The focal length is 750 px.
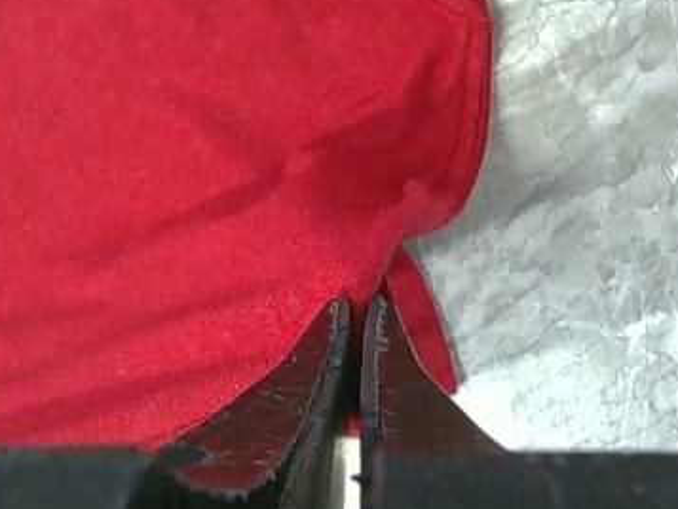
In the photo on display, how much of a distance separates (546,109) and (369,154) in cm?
6.1

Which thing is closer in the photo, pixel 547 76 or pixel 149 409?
pixel 547 76

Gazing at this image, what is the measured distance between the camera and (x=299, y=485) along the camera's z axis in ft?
0.228

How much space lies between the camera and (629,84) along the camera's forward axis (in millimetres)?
228

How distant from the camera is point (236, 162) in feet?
0.892

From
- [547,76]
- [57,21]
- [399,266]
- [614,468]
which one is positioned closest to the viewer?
[614,468]

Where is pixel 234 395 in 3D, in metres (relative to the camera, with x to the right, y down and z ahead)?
(-0.039, 0.053, 0.285)

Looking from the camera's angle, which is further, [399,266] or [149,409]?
[149,409]

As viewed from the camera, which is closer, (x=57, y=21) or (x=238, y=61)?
(x=238, y=61)

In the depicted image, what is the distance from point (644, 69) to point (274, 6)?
0.128 meters

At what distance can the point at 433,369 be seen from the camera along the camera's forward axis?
25.8 cm

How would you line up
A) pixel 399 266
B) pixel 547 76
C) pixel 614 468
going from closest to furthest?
pixel 614 468 < pixel 547 76 < pixel 399 266

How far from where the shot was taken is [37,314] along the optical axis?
309mm

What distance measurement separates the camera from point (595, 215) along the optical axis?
236mm

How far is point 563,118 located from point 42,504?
0.742 ft

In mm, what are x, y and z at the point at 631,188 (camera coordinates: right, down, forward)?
(93, -21, 231)

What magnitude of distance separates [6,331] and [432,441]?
0.277 metres

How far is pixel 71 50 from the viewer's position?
29.2 centimetres

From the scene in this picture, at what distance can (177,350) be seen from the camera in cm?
29.0

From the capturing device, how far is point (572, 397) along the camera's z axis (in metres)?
0.245

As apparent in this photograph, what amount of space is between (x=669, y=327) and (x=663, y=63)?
8.3 centimetres

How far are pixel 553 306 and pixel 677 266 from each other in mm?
41

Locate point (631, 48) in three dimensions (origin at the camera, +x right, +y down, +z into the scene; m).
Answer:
(0.092, -0.065, 0.226)
